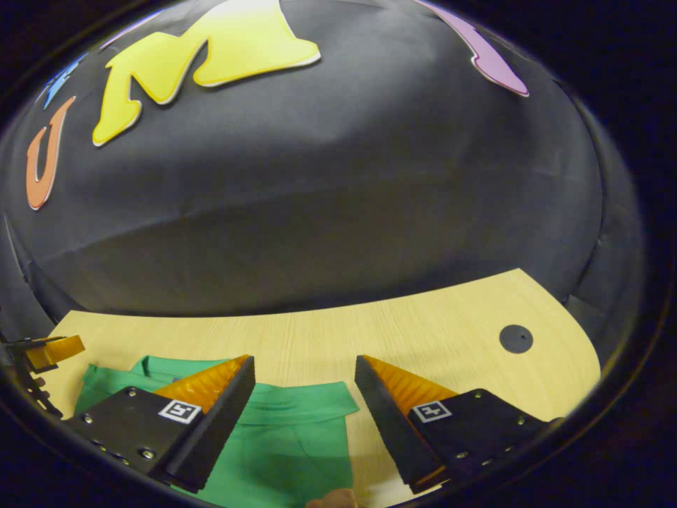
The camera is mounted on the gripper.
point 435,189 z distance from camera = 9 in
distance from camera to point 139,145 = 6 in
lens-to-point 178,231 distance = 9 in
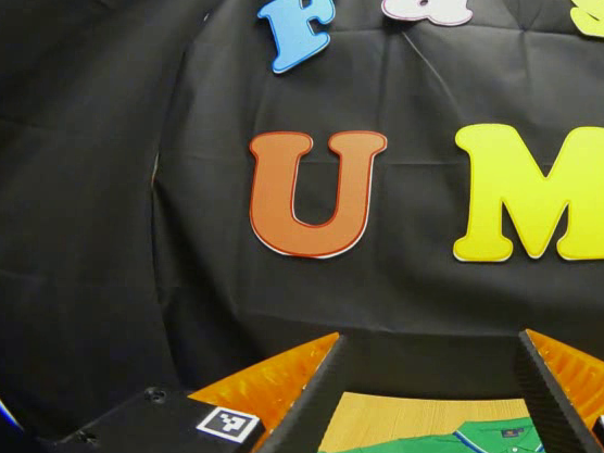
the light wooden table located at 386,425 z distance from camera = 20 in
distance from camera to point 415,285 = 24 in
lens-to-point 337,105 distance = 29 in
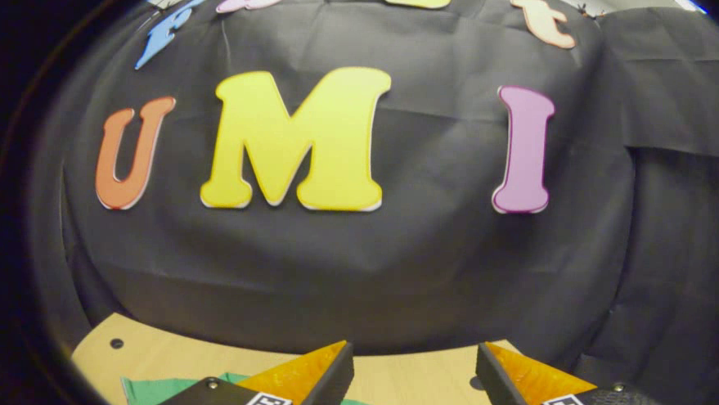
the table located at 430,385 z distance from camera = 14 in
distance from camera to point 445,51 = 19 in
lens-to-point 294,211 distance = 18 in
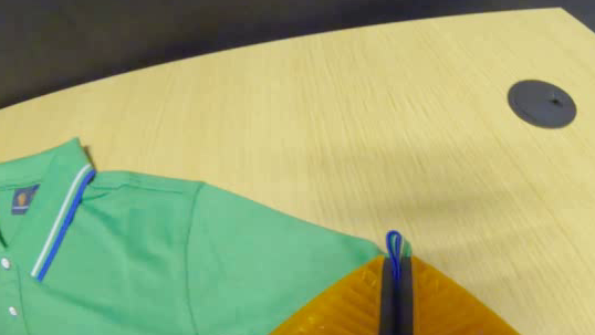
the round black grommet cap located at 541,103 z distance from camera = 8 in
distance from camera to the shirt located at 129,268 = 7 in
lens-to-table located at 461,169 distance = 7 in
